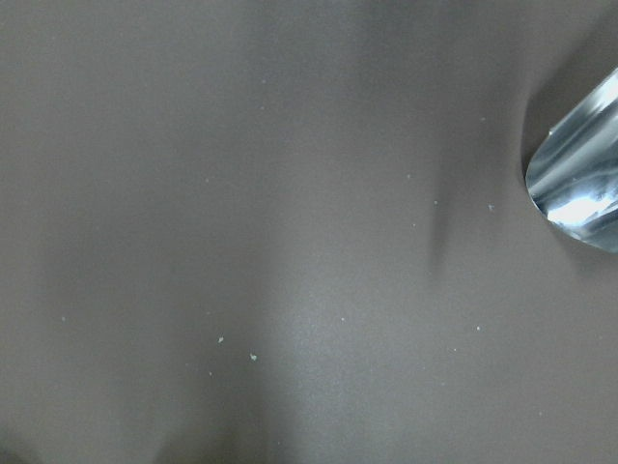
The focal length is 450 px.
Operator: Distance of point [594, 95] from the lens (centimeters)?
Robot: ~20.4 cm.
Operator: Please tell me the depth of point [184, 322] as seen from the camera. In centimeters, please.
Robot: ~23.7 cm.
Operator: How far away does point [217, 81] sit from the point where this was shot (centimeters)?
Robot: ~21.4 cm.
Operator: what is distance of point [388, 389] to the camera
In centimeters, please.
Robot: ~24.2 cm.
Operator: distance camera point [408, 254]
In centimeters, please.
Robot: ~22.8 cm.
